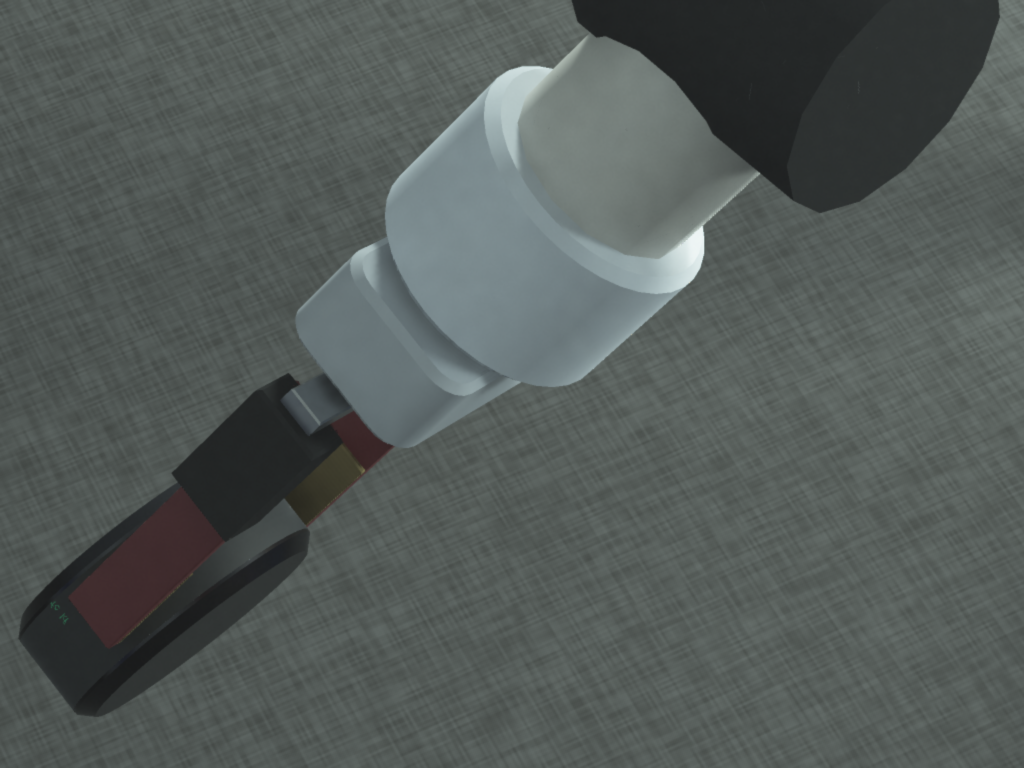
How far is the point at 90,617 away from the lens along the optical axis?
3.023 ft

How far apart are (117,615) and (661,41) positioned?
0.235 m

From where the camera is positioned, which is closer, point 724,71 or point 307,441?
point 724,71

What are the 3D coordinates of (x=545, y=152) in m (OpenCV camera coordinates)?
(0.008, -0.057, 0.831)

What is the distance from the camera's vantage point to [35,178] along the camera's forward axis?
136.7 cm

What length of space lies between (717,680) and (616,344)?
1.246ft

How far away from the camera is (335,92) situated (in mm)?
1393

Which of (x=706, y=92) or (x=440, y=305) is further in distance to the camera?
(x=440, y=305)

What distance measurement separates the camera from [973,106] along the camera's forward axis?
1385 millimetres

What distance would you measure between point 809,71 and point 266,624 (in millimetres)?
520

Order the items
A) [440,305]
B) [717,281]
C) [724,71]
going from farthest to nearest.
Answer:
[717,281] → [440,305] → [724,71]

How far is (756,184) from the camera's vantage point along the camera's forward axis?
1361 millimetres

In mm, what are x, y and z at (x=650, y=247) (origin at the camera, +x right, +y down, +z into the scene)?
(35, -34, 840)

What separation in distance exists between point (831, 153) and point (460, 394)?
11.9 centimetres

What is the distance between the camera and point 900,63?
79.0 cm

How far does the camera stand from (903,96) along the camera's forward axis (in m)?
0.802

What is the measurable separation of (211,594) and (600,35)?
20.7 centimetres

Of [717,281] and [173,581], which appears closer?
[173,581]

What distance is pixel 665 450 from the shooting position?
1.283 metres

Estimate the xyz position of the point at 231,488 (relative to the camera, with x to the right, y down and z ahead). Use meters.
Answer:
(-0.072, 0.027, 0.868)

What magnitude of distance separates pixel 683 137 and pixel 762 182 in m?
0.555

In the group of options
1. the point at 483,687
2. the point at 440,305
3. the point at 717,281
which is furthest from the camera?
the point at 717,281

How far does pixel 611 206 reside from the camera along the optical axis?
82.7 cm
